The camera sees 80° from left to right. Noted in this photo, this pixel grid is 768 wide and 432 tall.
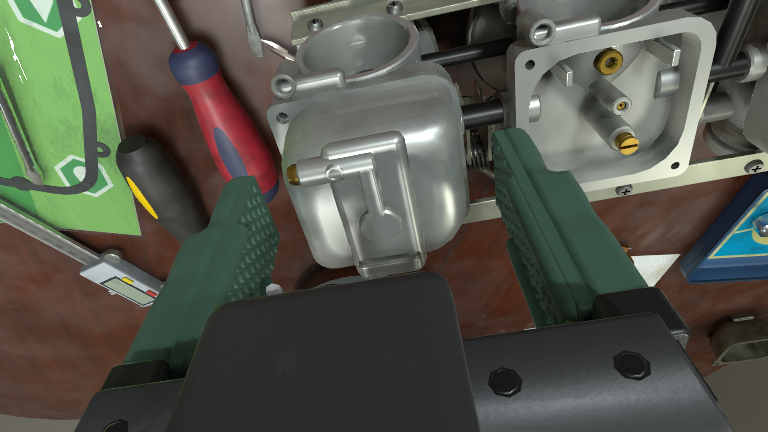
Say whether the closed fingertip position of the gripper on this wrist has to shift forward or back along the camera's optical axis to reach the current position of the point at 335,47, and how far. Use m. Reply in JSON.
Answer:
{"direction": "forward", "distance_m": 0.030}

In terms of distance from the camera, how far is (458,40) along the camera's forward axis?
0.835 feet

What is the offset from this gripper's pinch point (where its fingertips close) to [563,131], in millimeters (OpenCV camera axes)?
(72, -23, 20)

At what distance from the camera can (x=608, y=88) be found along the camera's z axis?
156 mm

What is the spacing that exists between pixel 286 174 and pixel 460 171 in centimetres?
5.5

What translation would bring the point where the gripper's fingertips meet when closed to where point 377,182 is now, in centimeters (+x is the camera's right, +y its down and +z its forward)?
(0.0, 0.0, -2.4)

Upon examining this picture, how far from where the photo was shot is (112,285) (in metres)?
0.377

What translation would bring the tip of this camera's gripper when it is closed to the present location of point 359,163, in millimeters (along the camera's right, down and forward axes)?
(-5, -5, -28)

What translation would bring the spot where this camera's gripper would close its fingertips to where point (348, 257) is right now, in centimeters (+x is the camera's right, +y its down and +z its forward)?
(-1.0, 2.4, 0.1)

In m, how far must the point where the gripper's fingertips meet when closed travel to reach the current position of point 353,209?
0.020

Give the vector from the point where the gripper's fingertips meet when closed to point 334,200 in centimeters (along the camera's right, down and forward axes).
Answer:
(-1.4, 0.5, -1.4)

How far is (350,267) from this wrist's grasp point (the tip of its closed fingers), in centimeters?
23.5

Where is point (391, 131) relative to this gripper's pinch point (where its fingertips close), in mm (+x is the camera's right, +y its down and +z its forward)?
(4, -14, -28)

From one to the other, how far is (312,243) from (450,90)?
0.227ft

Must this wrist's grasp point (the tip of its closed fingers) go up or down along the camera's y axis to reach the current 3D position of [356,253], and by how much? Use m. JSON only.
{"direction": "down", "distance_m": 0.022}

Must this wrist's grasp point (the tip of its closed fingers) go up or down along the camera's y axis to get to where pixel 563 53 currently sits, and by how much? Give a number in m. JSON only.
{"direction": "up", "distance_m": 0.043}

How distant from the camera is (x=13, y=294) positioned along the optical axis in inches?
15.79

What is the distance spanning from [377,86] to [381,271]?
0.202ft

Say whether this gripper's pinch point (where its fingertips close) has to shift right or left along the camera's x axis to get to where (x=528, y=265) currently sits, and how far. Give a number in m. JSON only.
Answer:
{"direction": "right", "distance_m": 0.040}

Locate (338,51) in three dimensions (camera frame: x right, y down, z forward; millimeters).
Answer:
(-19, -68, 189)
